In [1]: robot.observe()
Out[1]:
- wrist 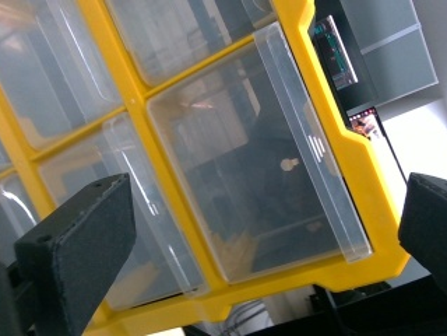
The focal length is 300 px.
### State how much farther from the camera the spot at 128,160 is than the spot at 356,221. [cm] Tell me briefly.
Around 3.7 cm deeper.

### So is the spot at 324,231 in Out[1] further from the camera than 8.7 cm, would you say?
yes

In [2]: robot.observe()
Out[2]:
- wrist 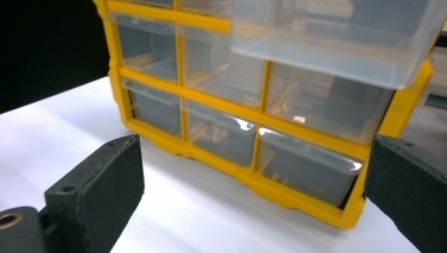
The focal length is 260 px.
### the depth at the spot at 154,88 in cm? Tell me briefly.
Depth: 37.6 cm.

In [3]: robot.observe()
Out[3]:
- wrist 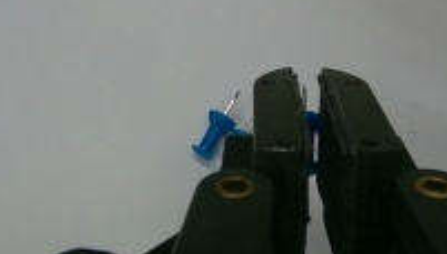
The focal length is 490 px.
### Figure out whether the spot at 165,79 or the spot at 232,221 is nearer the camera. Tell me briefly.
The spot at 232,221, by the look of it.

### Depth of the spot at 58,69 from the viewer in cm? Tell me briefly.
That's 16.4 cm.

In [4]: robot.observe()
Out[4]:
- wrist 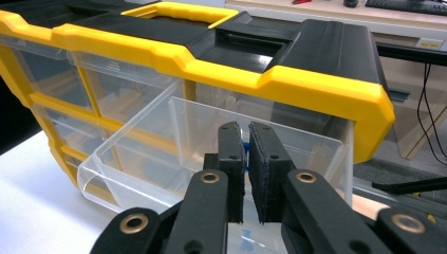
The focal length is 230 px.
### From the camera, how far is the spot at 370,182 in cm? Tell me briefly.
The depth is 117.0 cm.

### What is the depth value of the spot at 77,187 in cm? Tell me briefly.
Looks like 41.9 cm.

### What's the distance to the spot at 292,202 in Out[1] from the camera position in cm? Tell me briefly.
That's 15.5 cm.

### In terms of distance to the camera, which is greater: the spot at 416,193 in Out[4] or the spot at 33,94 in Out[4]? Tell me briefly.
The spot at 416,193 in Out[4] is the farther one.

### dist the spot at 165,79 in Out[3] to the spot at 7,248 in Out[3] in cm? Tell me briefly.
I'd say 6.4 cm.

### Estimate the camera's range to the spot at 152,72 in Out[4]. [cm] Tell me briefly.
Depth: 17.5 cm.

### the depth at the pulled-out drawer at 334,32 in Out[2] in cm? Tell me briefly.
14.3 cm from the camera.

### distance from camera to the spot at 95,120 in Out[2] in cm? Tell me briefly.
Looks like 49.5 cm.

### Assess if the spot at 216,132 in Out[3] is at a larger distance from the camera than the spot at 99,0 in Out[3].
no

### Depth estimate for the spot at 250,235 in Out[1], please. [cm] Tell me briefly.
16.6 cm from the camera.

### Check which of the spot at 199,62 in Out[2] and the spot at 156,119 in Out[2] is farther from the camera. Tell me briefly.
That's the spot at 156,119 in Out[2].

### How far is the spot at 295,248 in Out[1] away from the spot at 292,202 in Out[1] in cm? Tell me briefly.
Estimated: 2.5 cm.

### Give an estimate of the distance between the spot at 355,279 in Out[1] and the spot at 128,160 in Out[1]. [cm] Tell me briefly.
Somewhere around 13.7 cm.

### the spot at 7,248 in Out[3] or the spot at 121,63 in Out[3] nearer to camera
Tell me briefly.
The spot at 7,248 in Out[3], by the look of it.

